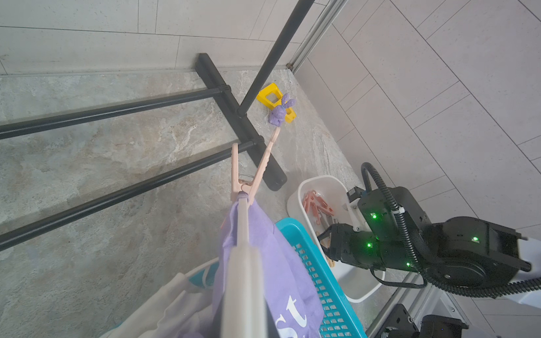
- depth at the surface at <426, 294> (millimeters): 648
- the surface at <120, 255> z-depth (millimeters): 314
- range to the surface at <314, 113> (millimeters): 761
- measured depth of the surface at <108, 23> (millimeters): 396
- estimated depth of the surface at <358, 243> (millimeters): 426
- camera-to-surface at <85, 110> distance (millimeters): 373
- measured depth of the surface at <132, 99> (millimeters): 434
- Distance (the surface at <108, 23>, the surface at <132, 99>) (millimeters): 137
